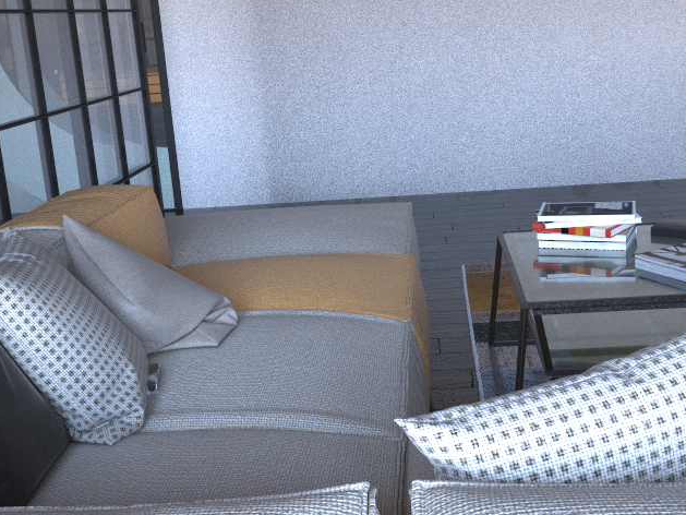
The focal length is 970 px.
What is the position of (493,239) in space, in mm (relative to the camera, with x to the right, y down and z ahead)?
(720, -86, 4607)

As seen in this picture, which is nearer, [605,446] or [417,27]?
[605,446]

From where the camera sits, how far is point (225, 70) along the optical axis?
5781 mm

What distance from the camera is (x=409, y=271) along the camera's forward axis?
2813mm

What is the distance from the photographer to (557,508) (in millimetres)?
832

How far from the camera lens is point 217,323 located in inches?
84.7

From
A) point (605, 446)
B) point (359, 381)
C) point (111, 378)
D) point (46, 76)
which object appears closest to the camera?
point (605, 446)

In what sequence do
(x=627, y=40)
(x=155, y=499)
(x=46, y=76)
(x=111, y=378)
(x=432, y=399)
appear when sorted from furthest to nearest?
(x=627, y=40)
(x=46, y=76)
(x=432, y=399)
(x=111, y=378)
(x=155, y=499)

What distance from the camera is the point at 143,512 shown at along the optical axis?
922 mm

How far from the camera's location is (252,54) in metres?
5.74

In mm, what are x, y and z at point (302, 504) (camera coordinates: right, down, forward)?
(-38, 231, 910)

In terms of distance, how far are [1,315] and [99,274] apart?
0.47 m

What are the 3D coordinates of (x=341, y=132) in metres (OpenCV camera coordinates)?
(-0.01, -0.75, 5.81)

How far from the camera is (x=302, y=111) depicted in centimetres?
580

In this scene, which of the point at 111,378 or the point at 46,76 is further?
the point at 46,76

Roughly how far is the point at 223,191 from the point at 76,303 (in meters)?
4.23

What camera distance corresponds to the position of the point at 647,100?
562cm

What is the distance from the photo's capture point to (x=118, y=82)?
443 cm

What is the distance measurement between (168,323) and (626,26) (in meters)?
4.29

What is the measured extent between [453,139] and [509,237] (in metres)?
2.95

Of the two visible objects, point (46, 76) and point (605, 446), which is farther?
point (46, 76)

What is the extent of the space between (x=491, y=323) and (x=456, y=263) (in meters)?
1.17

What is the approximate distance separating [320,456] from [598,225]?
4.51ft
